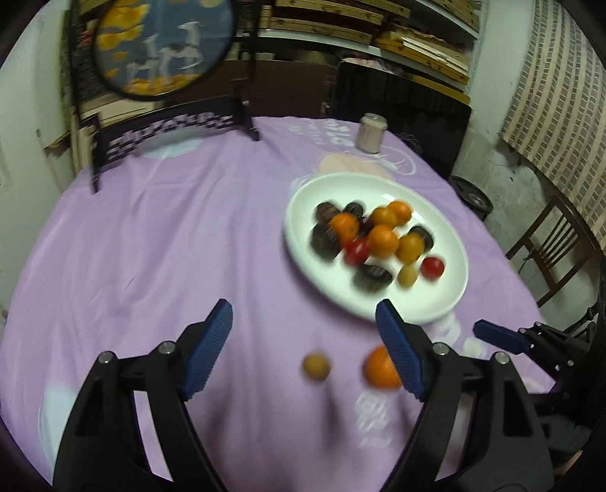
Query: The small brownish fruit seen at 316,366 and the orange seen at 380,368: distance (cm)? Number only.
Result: 5.5
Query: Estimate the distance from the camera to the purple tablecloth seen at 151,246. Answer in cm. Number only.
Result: 24.3
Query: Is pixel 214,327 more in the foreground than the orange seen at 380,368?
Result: yep
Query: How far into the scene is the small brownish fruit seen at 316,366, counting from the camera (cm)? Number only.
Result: 17.5
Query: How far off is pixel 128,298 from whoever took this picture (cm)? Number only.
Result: 19.2
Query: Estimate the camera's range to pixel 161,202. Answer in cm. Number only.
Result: 30.2
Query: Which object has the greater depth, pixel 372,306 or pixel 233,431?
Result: pixel 372,306
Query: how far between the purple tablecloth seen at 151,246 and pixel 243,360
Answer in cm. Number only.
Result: 17.7
